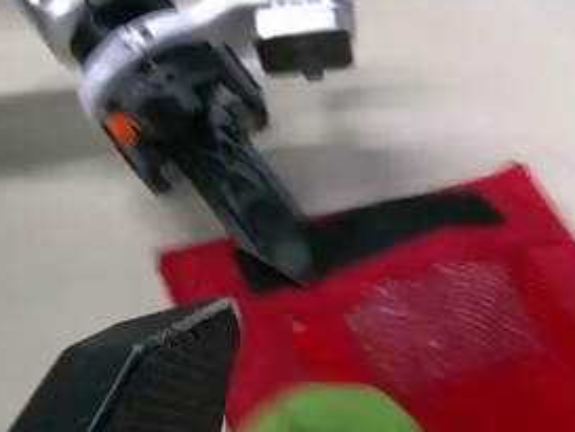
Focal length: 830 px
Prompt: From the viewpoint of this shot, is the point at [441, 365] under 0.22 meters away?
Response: No

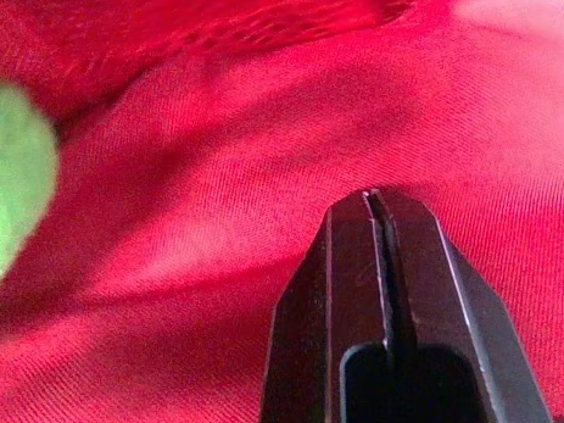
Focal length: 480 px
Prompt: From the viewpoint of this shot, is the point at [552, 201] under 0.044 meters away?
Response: No

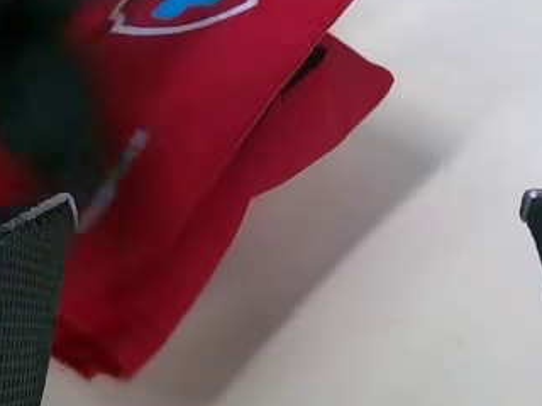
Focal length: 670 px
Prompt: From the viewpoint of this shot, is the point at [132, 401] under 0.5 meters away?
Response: Yes

